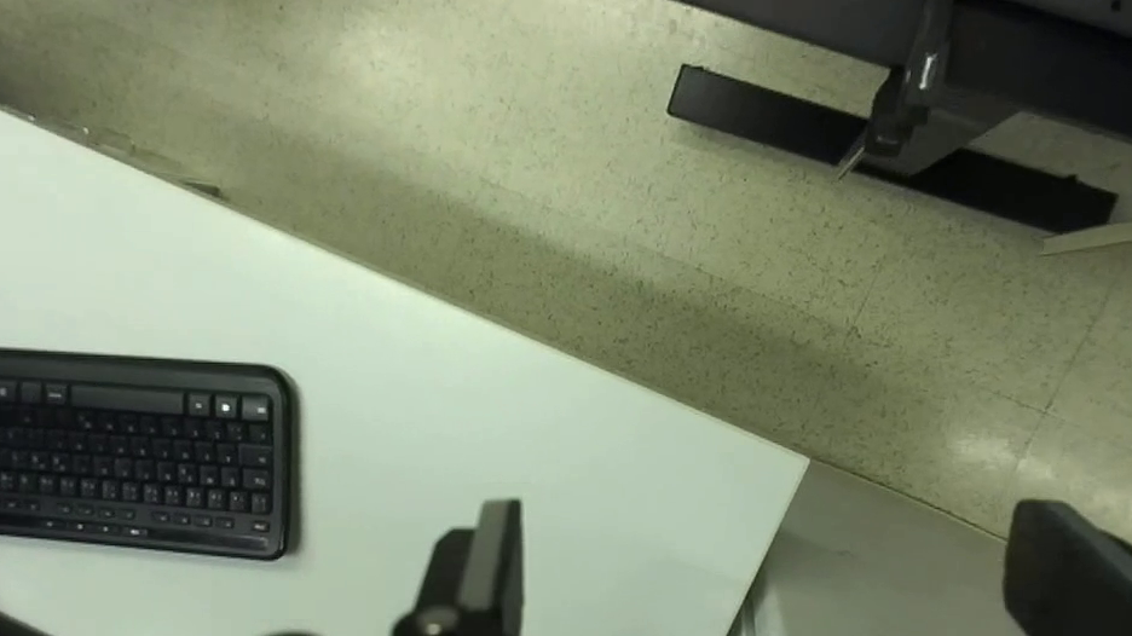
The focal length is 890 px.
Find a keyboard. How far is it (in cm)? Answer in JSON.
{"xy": [122, 451], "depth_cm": 77.7}
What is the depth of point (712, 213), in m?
1.427
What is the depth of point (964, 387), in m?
1.398
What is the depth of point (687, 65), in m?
1.337
